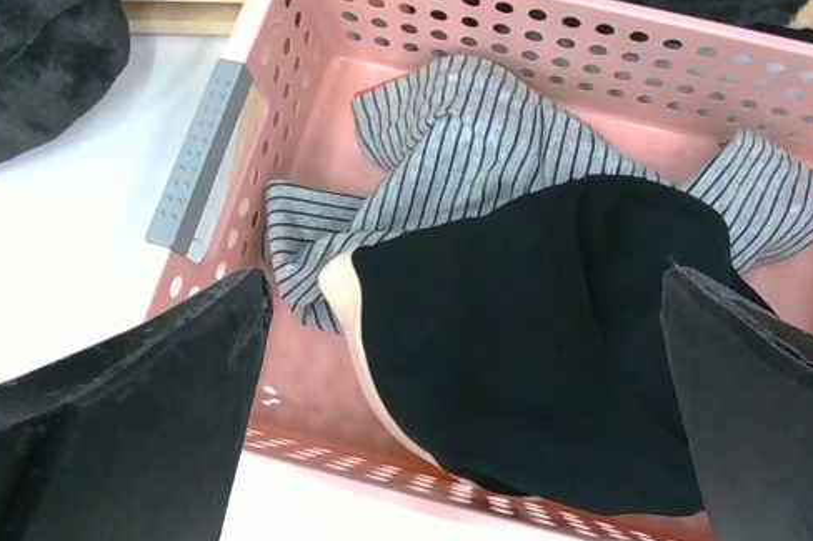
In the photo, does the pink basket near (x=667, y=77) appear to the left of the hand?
No
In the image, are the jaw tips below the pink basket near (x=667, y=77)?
Yes.
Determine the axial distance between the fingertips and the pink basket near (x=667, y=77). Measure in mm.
169 mm or so.
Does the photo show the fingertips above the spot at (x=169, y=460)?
Yes.
